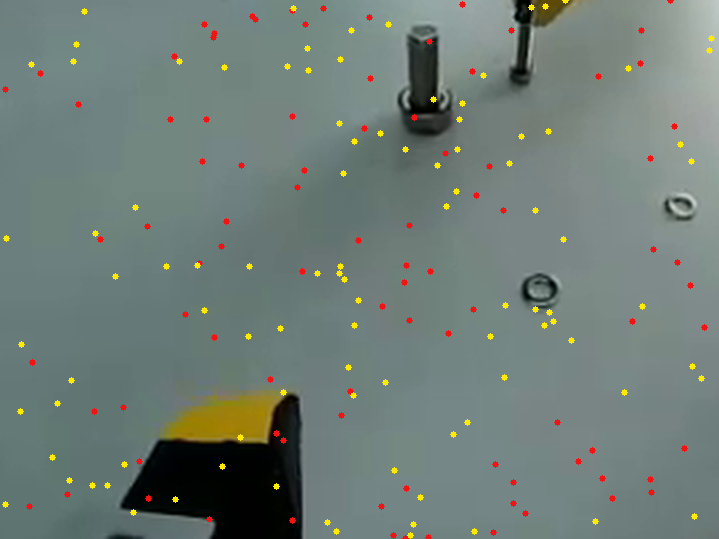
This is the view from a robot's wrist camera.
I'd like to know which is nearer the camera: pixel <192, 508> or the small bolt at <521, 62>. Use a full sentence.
Looking at pixel <192, 508> and the small bolt at <521, 62>, the camera sits closer to pixel <192, 508>.
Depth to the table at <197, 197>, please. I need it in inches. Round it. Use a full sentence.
The table at <197, 197> appears at a camera distance of 13 in.
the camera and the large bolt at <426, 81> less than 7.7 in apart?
no
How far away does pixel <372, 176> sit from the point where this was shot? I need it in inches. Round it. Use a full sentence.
The camera sees pixel <372, 176> at a depth of 13 in.
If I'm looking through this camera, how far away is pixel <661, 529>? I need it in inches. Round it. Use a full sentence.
Pixel <661, 529> lies at roughly 7 in from the camera.
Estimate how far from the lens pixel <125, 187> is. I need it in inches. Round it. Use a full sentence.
The z-distance from the camera to pixel <125, 187> is 14 in.
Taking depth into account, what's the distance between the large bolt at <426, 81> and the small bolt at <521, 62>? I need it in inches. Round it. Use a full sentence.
A string stretched from the large bolt at <426, 81> to the small bolt at <521, 62> would measure 3 in.
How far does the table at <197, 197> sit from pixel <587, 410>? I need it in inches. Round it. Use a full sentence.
The direct distance between pixel <587, 410> and the table at <197, 197> works out to 10 in.
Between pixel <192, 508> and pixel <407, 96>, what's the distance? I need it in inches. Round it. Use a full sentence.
A string stretched from pixel <192, 508> to pixel <407, 96> would measure 12 in.
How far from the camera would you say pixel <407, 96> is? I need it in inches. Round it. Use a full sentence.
The distance from the camera to pixel <407, 96> is 13 in.
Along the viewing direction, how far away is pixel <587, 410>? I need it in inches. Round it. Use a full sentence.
From the viewpoint of this photo, pixel <587, 410> is 9 in away.
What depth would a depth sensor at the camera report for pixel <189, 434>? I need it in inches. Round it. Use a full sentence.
Seen from the camera, pixel <189, 434> lies at a depth of 4 in.
